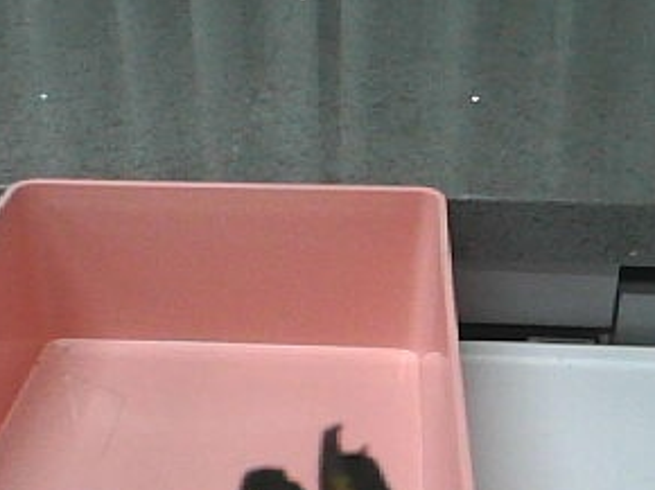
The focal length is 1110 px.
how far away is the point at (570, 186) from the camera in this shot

63.2 cm

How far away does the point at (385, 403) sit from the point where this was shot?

59.6 cm

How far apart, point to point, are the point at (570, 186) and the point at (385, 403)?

16.2 cm

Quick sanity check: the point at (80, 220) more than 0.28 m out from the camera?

yes

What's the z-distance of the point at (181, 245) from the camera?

61.5 cm

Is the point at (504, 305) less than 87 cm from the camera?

yes

